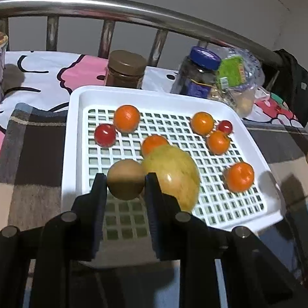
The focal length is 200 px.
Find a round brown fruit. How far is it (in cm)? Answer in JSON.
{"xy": [126, 186], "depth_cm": 11.5}
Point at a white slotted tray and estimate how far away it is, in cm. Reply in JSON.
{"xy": [75, 137], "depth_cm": 23.4}
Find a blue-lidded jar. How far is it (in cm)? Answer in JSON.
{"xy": [199, 72], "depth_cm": 33.3}
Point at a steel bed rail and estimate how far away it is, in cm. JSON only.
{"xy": [63, 1], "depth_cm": 38.2}
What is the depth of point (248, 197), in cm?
25.0
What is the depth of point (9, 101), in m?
0.30
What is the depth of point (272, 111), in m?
0.51
